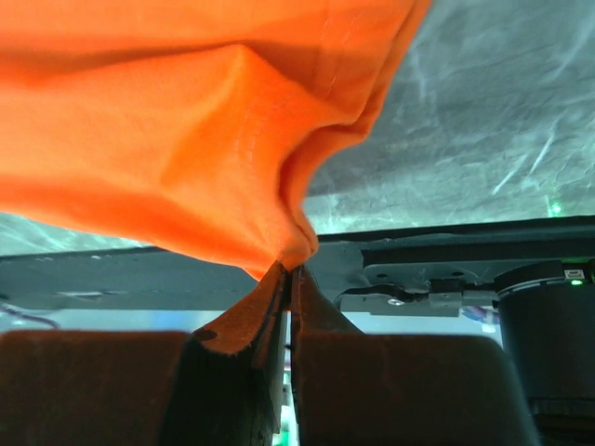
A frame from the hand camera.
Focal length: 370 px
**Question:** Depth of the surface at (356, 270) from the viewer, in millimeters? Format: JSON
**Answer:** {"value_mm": 230}

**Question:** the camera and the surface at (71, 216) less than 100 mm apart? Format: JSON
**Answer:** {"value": false}

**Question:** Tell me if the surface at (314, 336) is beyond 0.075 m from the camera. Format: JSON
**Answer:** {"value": false}

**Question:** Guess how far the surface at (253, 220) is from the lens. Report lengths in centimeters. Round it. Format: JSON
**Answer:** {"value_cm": 14}

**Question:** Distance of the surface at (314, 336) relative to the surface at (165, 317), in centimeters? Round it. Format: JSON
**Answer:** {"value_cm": 41}

